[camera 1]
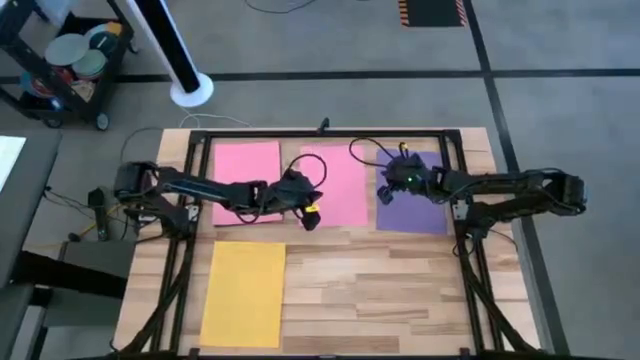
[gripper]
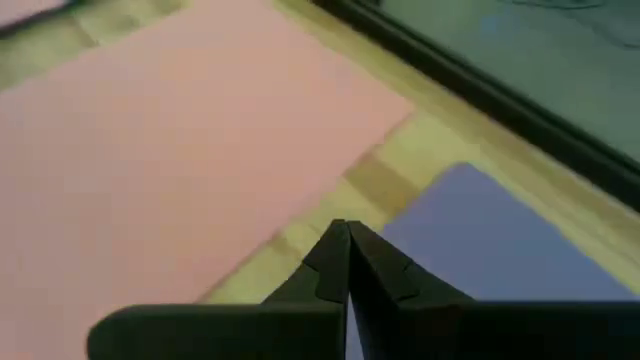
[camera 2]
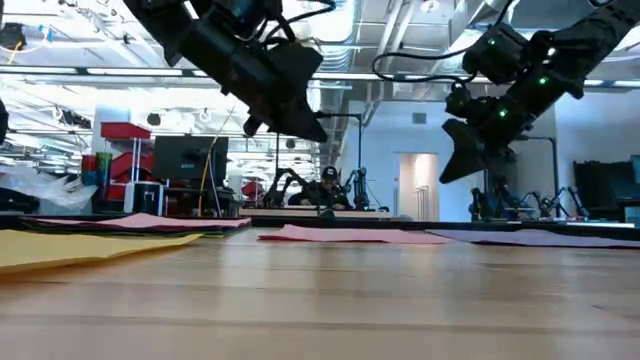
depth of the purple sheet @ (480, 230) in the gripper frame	20.7 cm
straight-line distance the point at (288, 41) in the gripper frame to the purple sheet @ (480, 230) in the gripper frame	22.1 cm
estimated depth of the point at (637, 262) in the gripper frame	20.2 cm
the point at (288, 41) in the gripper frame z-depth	29.1 cm
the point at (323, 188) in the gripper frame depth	22.0 cm
